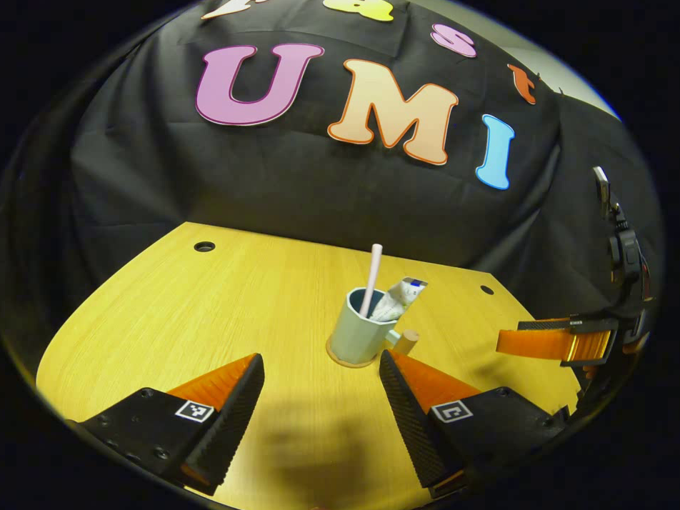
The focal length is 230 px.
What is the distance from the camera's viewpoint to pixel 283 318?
350mm

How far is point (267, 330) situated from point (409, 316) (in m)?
0.277

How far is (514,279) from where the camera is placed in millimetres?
825

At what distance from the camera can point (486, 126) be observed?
50.4 cm

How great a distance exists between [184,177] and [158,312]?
1.350ft

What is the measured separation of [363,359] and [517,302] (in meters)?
0.648

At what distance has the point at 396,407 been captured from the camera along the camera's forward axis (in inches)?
3.76

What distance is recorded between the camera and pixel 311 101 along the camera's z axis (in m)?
0.426

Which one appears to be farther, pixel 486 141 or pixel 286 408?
pixel 486 141

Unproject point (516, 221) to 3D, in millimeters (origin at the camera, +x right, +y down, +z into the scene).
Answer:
(693, -156, 690)

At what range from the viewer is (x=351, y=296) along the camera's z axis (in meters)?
0.298

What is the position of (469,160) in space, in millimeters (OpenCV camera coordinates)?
(395, -325, 557)

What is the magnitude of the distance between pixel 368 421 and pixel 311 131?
0.629m

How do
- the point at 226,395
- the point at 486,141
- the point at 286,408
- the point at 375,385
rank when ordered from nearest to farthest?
the point at 226,395 → the point at 286,408 → the point at 375,385 → the point at 486,141

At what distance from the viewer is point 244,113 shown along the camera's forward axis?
40.8 cm

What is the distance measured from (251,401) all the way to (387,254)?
2.075 feet

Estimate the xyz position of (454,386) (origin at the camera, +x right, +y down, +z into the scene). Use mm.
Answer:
(61, 76, 90)

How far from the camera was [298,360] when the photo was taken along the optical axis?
0.278 meters

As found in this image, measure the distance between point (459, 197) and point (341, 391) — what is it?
0.653 meters

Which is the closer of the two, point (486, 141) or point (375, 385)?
point (375, 385)

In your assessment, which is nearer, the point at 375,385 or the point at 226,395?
the point at 226,395

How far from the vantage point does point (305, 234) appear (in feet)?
2.044

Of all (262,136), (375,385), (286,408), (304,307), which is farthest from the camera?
(262,136)
